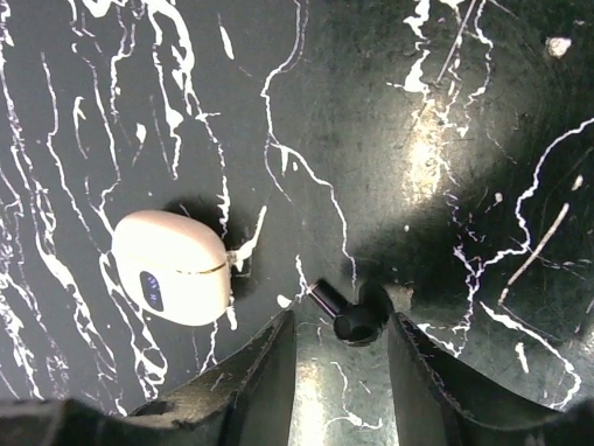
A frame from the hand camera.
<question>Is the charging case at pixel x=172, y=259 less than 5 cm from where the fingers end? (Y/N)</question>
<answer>N</answer>
